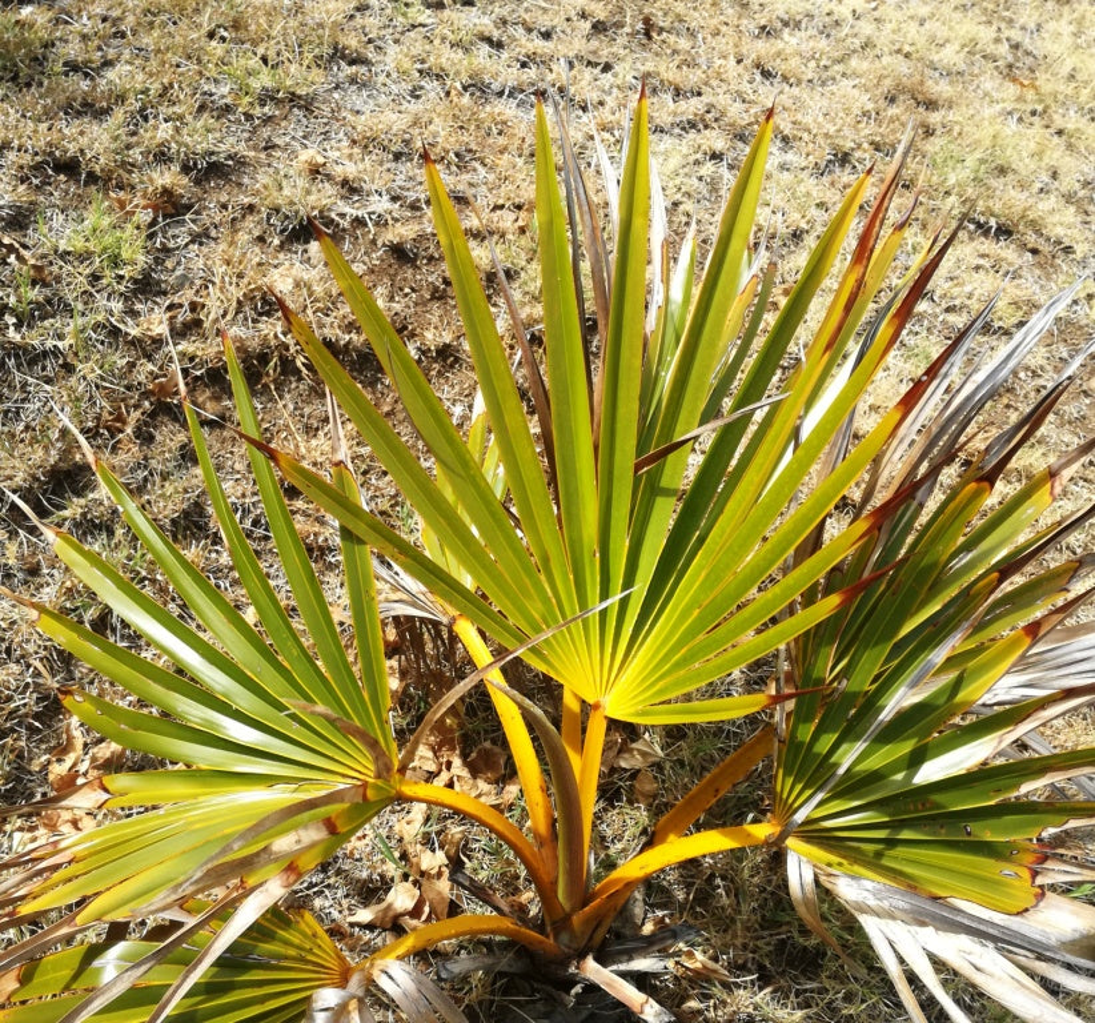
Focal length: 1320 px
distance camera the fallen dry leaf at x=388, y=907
Roughly 110.2 centimetres from the viewpoint.

